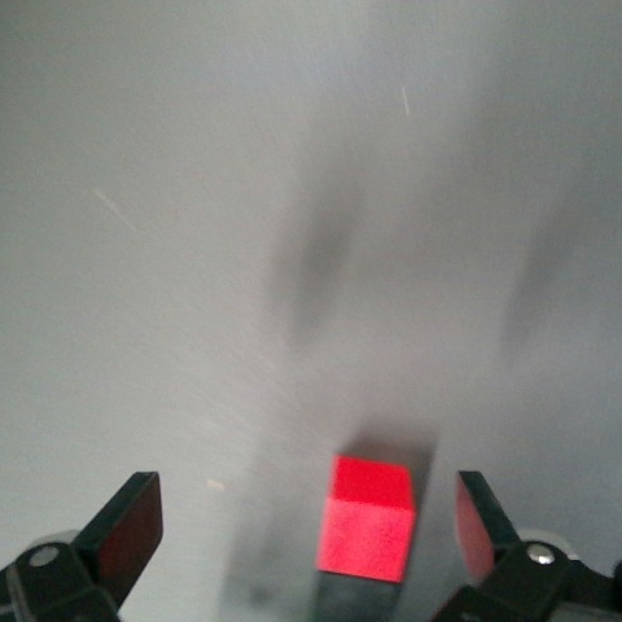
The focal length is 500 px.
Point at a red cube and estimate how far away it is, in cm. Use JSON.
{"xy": [369, 506], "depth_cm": 19.2}
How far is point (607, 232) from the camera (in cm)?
20.1
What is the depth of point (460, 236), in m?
0.206
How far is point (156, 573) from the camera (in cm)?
24.9
